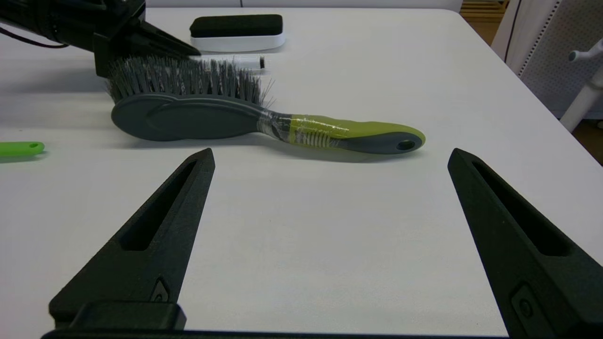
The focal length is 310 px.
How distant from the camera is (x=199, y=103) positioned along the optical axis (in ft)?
0.837

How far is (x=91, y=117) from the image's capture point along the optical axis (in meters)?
0.313

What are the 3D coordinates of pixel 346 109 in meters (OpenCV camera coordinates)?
(0.047, -0.064, 0.316)

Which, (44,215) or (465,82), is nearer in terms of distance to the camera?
(44,215)

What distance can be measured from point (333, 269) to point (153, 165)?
0.176 metres

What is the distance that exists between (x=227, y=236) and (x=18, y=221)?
155 millimetres

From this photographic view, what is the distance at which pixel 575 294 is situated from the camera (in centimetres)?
6.5

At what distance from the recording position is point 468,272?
18.7 cm

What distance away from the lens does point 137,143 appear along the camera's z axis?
0.923ft

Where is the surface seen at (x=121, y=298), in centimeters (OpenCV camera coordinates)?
(-3.8, 2.7, 6.3)

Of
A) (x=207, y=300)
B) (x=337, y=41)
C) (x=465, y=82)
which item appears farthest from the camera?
(x=337, y=41)

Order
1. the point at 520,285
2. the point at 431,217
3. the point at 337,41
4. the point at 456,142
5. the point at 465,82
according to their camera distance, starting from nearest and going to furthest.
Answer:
1. the point at 520,285
2. the point at 431,217
3. the point at 456,142
4. the point at 465,82
5. the point at 337,41

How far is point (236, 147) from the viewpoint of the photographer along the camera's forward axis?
28.0 cm

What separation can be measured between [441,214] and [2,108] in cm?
44.1

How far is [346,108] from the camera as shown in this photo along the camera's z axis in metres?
0.316

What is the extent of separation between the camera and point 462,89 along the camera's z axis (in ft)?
1.144

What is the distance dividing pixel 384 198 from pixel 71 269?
217 mm

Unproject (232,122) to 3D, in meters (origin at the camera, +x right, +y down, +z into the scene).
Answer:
(-0.061, -0.043, 0.266)

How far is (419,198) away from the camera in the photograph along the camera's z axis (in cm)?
23.1

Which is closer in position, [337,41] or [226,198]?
[226,198]

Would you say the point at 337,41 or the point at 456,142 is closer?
the point at 456,142

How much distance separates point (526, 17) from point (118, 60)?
127.2 centimetres

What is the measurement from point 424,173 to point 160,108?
226mm
